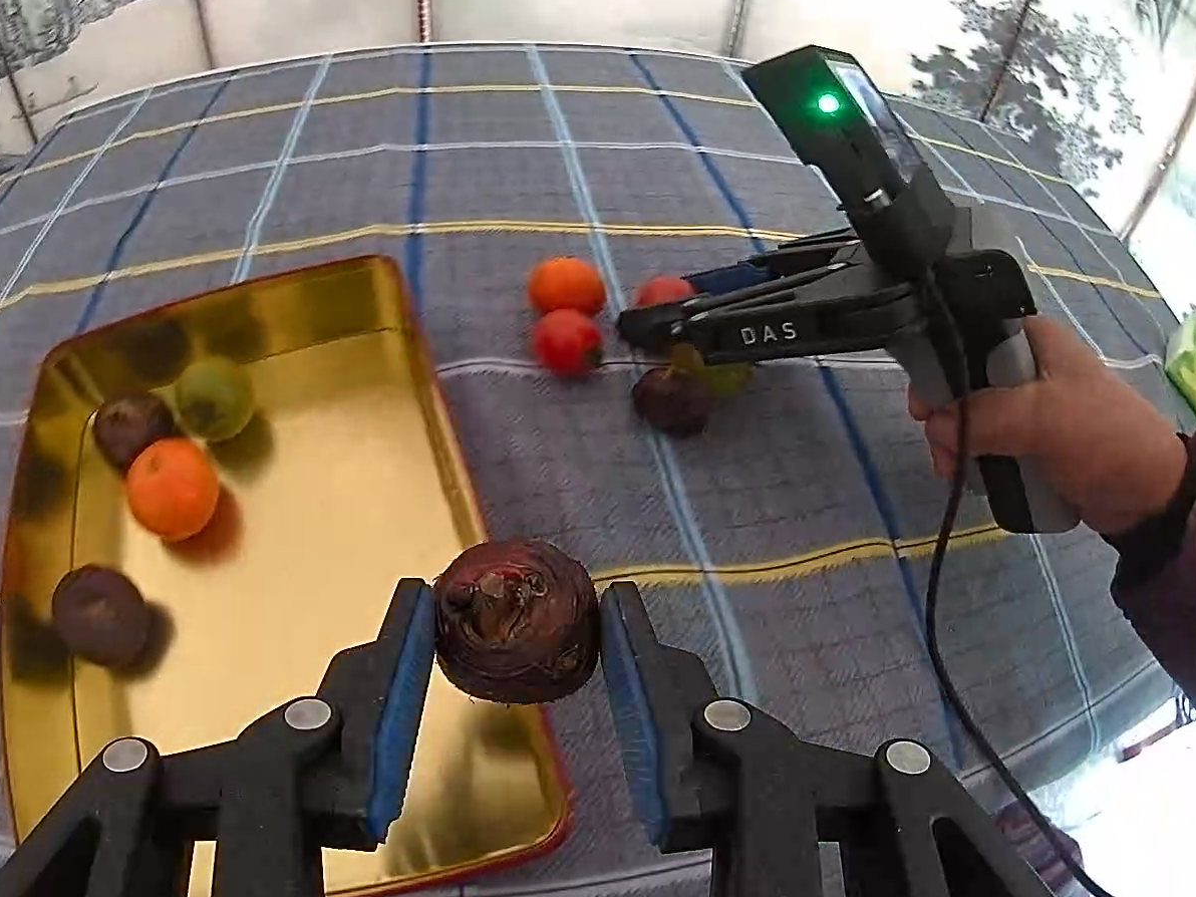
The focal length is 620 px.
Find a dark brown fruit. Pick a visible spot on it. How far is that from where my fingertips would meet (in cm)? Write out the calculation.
Where the fingertips would meet: pixel (512, 597), depth ≈ 13.1 cm
Dark brown fruit: pixel (517, 633), depth ≈ 11.0 cm
Forward = object depth - fingertip depth = 11.0 - 13.1 = -2.1 cm
Right of the fingertips ≈ 0.1 cm
Down from the fingertips ≈ 0.2 cm
Total distance = √(forward² + right² + down²) = √((-2.1)² + 0.1² + 0.2²) = 2.1 cm
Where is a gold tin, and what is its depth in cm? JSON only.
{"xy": [311, 581], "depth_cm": 22.1}
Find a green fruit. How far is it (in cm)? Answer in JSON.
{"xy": [216, 400], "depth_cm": 23.1}
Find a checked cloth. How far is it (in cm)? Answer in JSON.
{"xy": [763, 521], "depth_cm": 24.1}
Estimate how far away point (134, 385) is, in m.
0.256
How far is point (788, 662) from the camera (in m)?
0.199
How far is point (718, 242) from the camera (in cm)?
34.8
